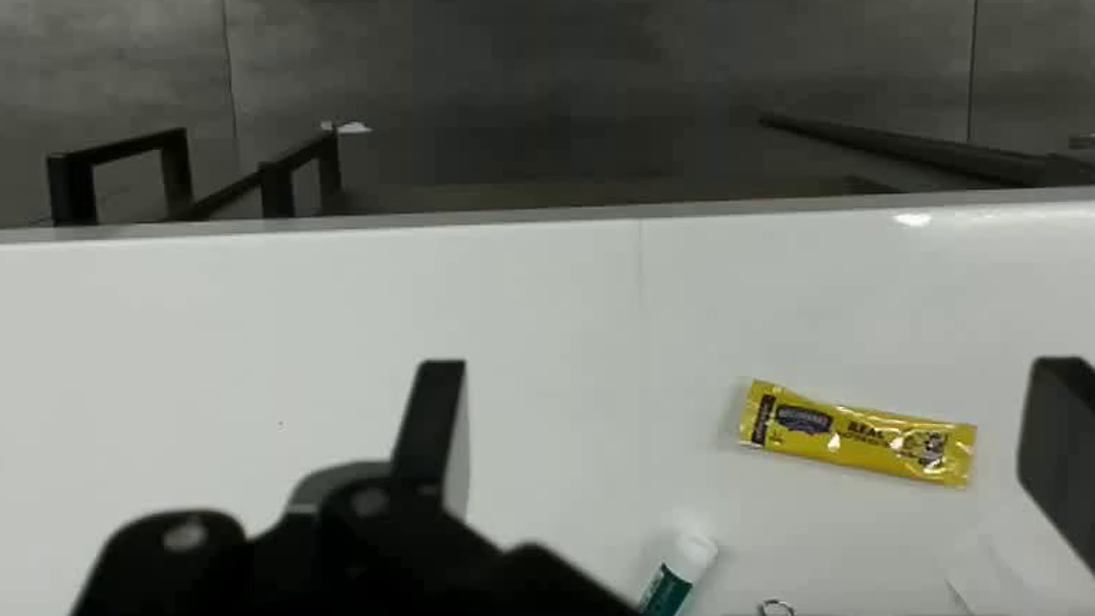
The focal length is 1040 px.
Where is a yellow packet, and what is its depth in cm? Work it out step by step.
Position in the image: (859, 437)
Edges: (740, 410), (972, 460)
Size in the image = √((972 − 740)² + (460 − 410)²) = 237 px
Actual size ≈ 10.6 cm
Distance = focal length × actual size / size in the image = 1040 × 10.6 / 237 = 46.5 cm
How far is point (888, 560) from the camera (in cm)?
47.1
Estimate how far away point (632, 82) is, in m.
1.315
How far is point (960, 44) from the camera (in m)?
1.314
